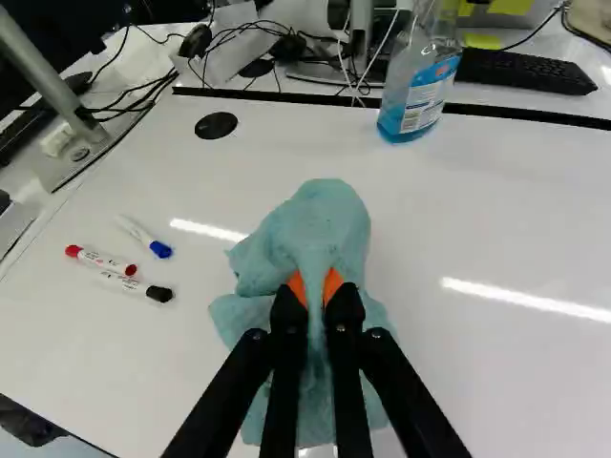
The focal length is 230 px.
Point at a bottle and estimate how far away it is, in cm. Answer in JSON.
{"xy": [425, 57], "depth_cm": 30.0}
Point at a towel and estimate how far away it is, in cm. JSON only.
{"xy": [317, 233], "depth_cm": 14.9}
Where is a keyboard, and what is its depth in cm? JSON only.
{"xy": [482, 66], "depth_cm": 44.6}
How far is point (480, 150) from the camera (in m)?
0.379
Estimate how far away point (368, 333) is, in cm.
12.5
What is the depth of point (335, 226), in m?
0.155
